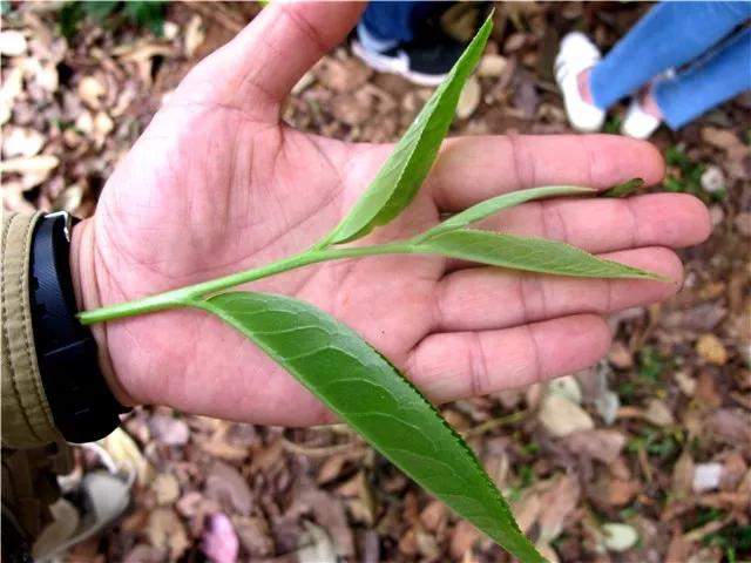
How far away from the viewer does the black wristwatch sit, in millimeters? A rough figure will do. 366 millimeters
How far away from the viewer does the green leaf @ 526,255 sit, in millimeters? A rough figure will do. 361 millimeters
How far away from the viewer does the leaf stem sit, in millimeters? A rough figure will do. 366 millimeters
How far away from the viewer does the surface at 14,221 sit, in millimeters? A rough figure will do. 371 millimeters
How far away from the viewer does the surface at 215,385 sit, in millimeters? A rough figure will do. 377 millimeters
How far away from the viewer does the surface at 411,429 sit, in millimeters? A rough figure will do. 336 millimeters
